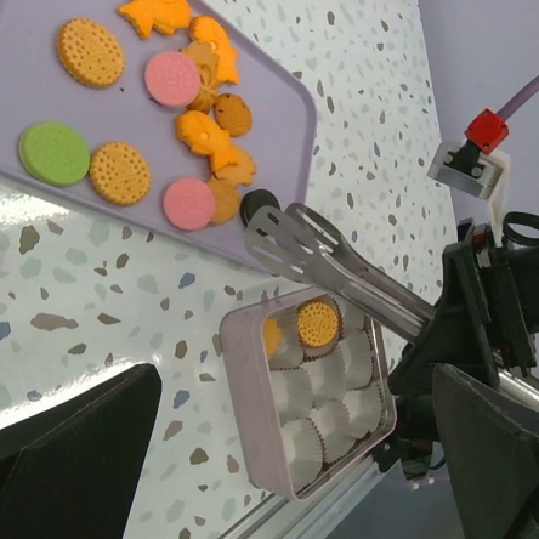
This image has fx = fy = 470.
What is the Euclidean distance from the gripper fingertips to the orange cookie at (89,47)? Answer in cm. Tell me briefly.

Looks like 33.1 cm.

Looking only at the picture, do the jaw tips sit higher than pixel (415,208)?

No.

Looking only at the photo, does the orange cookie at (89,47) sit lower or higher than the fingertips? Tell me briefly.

In the photo, the orange cookie at (89,47) appears higher than the fingertips.

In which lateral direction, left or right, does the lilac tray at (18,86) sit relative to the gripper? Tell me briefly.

That's left.

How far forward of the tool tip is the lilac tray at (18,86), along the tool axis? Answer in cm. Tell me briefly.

24.0 cm or so.

